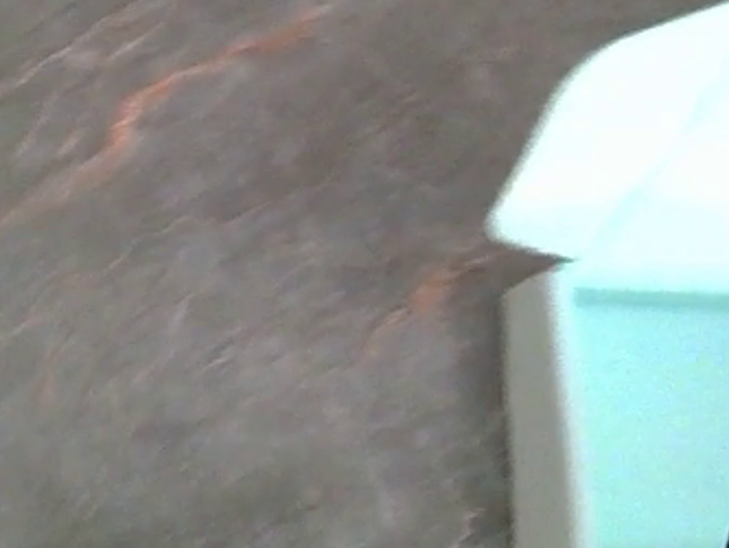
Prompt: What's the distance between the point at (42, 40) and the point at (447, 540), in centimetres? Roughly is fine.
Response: 21 centimeters

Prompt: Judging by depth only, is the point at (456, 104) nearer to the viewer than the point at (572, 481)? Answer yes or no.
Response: No

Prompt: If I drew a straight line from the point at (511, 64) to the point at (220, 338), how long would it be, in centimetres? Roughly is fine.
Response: 14 centimeters

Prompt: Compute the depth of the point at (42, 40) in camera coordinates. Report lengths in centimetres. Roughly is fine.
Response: 27 centimeters

